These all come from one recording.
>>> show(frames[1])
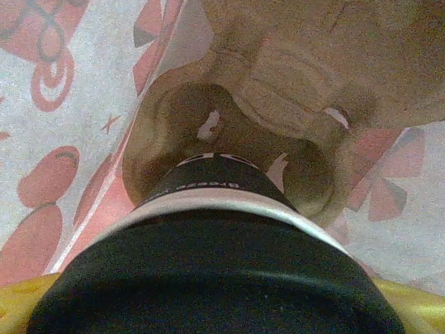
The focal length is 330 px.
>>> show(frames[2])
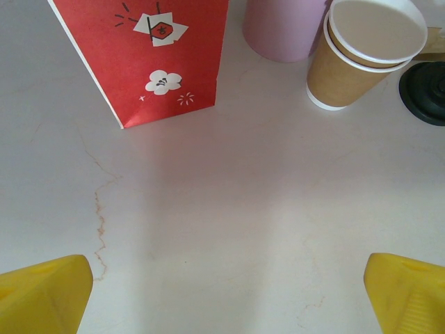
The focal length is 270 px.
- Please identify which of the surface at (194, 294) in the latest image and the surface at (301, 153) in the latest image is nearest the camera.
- The surface at (194, 294) in the latest image
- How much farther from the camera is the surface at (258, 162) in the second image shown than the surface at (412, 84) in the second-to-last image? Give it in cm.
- 18.5 cm
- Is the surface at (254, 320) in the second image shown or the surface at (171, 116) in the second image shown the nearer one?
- The surface at (254, 320) in the second image shown
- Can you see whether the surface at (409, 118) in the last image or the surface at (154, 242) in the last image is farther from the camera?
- The surface at (409, 118) in the last image
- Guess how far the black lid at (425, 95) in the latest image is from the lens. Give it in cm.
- 32.4 cm
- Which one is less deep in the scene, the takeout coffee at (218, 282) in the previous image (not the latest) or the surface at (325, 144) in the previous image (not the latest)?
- The takeout coffee at (218, 282) in the previous image (not the latest)
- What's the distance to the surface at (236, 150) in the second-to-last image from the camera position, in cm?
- 14.0 cm
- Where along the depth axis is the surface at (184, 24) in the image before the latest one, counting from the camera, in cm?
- 12.6 cm
